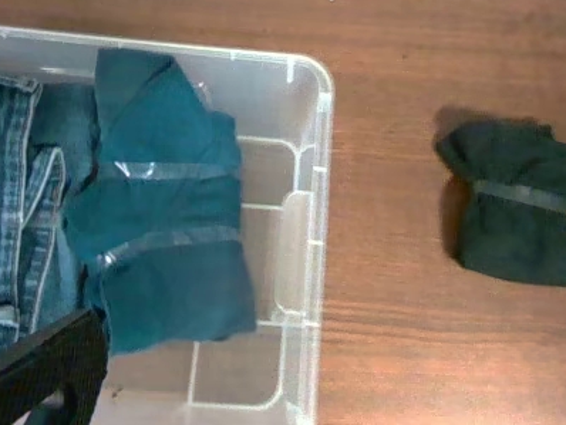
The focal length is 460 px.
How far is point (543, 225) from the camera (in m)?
0.43
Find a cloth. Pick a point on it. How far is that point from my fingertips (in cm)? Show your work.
Where the fingertips would meet: at (323, 336), depth ~ 9.5 cm
Cloth: at (522, 168), depth ~ 45.8 cm
Ahead = object depth - fingertip depth = 45.8 - 9.5 = 36.3 cm
Right of the fingertips ~ 19.8 cm
Down from the fingertips ~ -3.4 cm
Distance = sqrt(ahead**2 + right**2 + down**2) = sqrt(36.3**2 + 19.8**2 + (-3.4)**2) = 41.5 cm
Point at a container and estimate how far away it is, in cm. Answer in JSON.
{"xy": [238, 381], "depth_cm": 39.5}
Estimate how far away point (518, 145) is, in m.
0.46
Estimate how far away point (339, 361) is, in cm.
40.8
